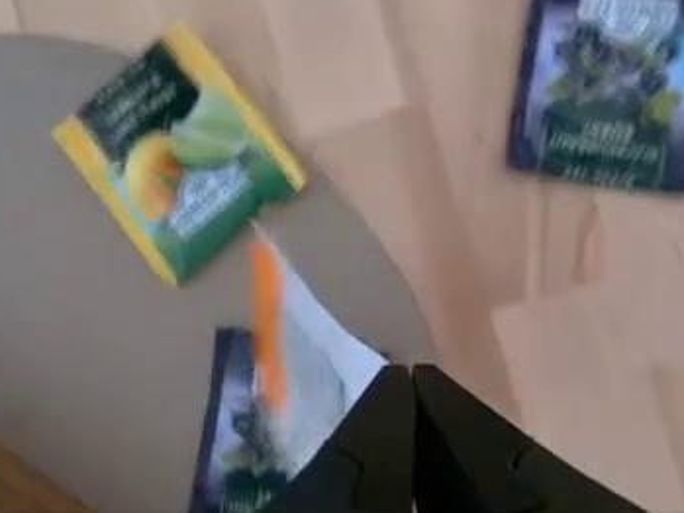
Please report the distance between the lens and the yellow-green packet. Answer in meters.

About 0.228 meters

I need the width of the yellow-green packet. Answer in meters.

About 0.065 meters

